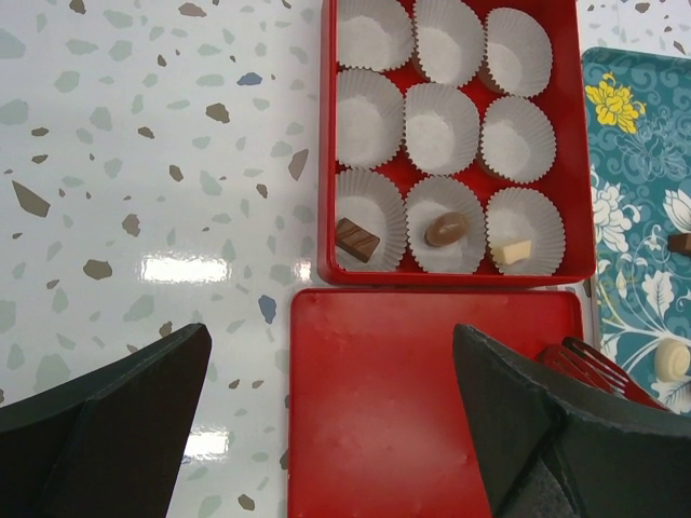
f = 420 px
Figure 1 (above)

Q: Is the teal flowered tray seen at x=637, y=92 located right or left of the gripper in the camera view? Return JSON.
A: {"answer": "right"}
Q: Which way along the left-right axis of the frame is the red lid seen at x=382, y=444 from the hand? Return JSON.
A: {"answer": "right"}
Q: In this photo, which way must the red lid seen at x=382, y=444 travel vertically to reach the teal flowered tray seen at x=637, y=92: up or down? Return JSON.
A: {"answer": "up"}
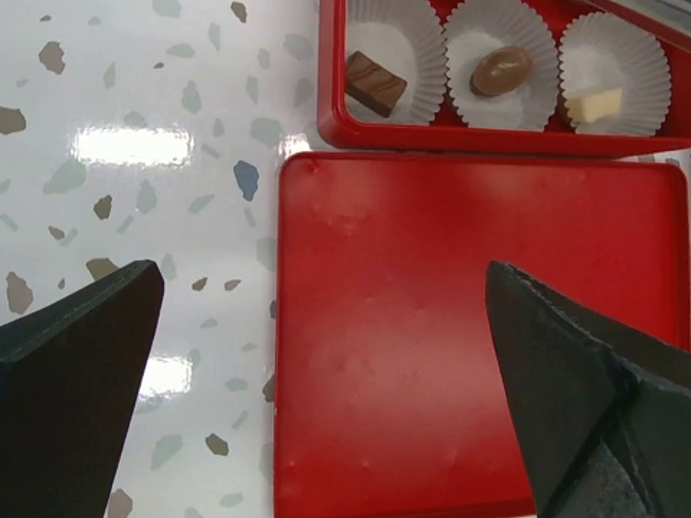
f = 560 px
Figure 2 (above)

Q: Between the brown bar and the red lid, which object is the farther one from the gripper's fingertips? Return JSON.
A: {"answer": "red lid"}
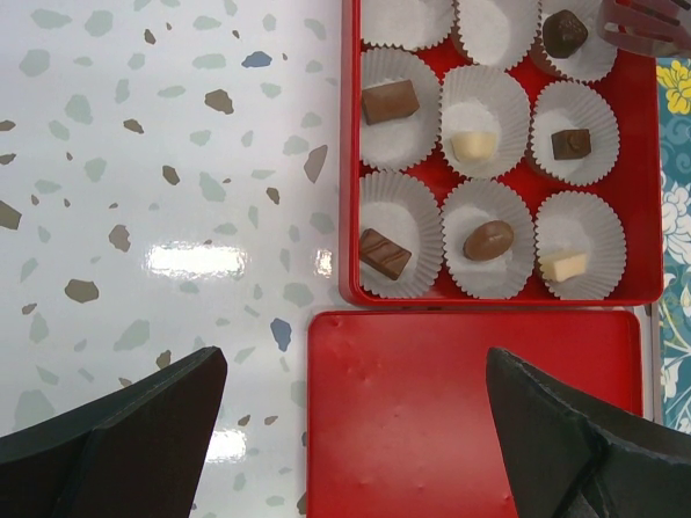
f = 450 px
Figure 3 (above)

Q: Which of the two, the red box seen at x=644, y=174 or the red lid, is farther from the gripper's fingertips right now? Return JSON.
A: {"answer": "red box"}
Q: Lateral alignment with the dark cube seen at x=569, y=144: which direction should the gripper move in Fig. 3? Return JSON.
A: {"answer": "right"}
